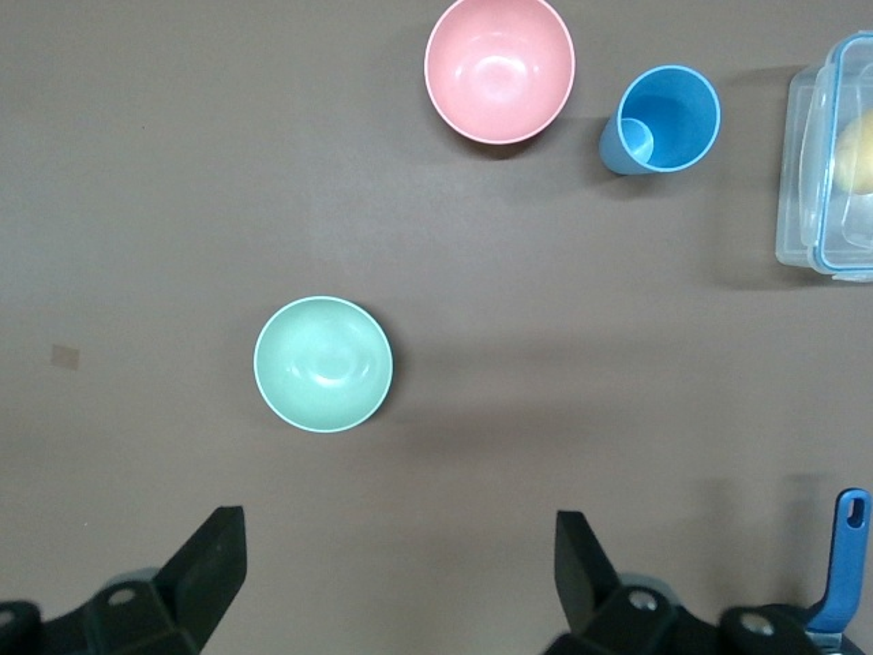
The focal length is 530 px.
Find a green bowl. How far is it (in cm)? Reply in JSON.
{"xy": [322, 354], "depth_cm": 56.4}
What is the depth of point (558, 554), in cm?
14.2
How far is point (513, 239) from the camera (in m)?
0.547
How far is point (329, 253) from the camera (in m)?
0.554
